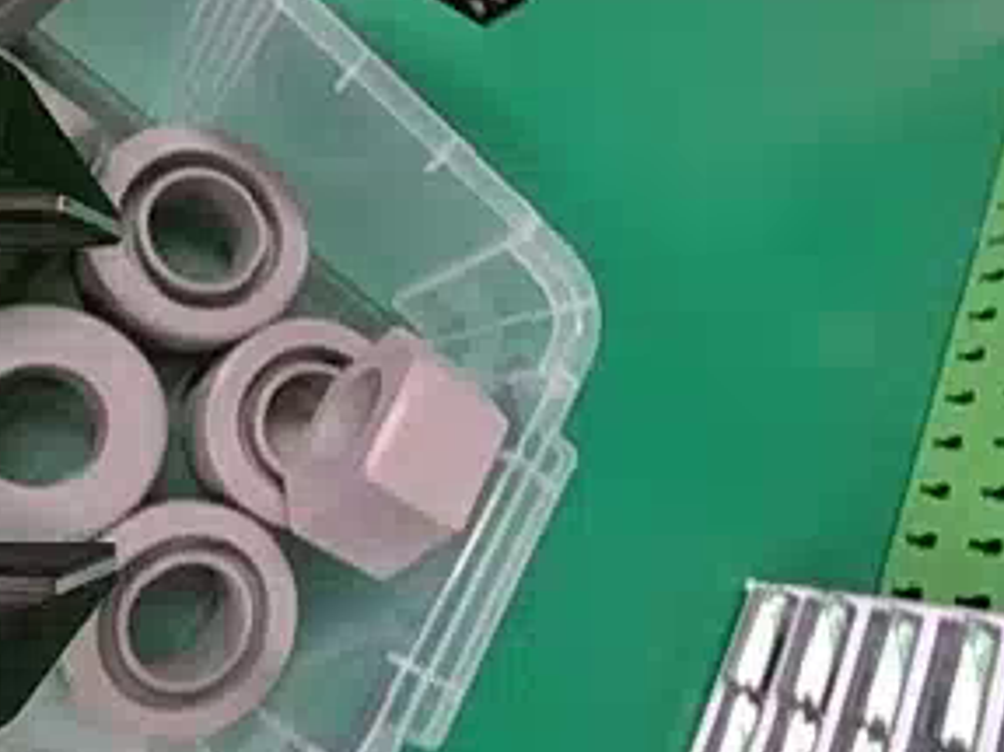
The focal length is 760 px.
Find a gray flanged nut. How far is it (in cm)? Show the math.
Pixel: (190, 543)
Endpoints: (151, 732), (228, 507)
Apparent span = sqrt((228 - 151)**2 + (732 - 507)**2) = 238 px
True span ~ 9.5 cm
Depth = focal length * true span / apparent span = 760 * 9.5 / 238 = 30.3 cm
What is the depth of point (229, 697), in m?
0.33
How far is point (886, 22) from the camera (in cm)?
73.8
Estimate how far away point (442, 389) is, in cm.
29.1
